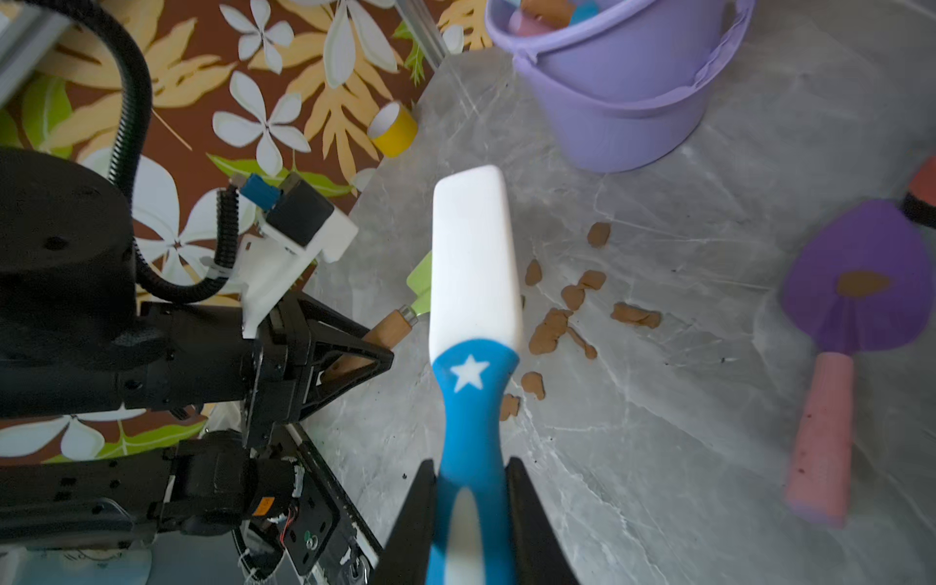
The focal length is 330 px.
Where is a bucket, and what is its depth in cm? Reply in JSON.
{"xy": [638, 49], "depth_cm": 24.7}
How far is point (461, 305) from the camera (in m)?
0.117
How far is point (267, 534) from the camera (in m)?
0.420
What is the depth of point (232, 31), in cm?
49.7
